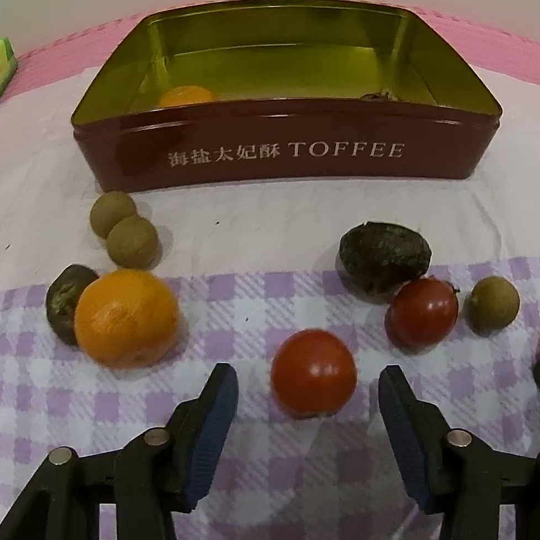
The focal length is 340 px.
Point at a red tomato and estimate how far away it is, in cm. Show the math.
Position in the image: (313, 372)
Opposite edges: (314, 328), (314, 417)
Apparent size = 417 - 328 = 89 px
Real size ≈ 3.1 cm
Distance from the camera = focal length * real size / apparent size = 340 * 3.1 / 89 = 11.8 cm
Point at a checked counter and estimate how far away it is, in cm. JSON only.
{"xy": [498, 219], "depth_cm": 17.6}
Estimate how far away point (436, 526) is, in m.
0.105
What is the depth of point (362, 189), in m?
0.177
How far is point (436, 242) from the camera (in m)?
0.165
